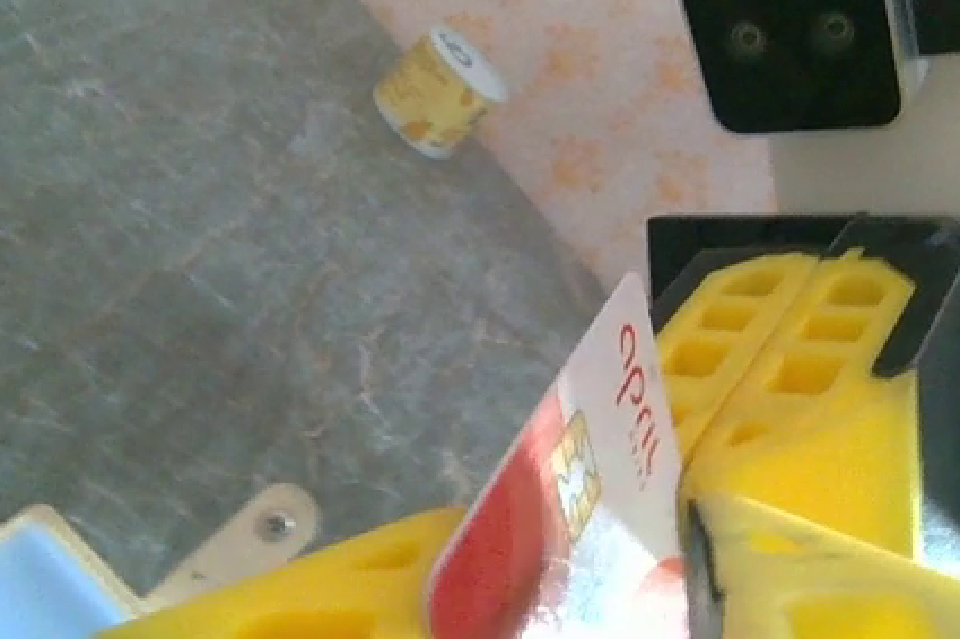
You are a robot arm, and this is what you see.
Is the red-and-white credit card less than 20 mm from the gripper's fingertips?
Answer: yes
